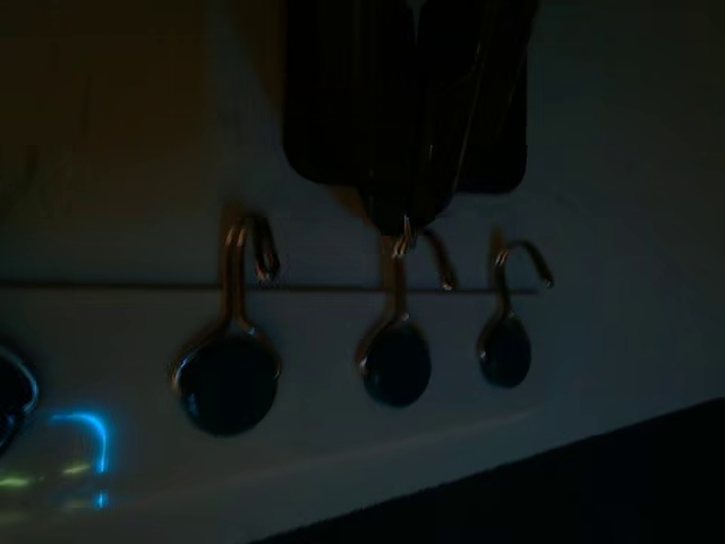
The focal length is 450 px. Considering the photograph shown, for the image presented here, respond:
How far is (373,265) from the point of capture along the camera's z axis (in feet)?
0.417

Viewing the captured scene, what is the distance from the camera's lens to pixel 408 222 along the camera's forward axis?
10.5 cm

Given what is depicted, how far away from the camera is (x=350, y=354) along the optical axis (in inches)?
4.89

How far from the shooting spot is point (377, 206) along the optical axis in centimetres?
9.6

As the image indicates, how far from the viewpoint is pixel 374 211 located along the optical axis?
9.9 centimetres

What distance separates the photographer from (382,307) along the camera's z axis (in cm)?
13.0
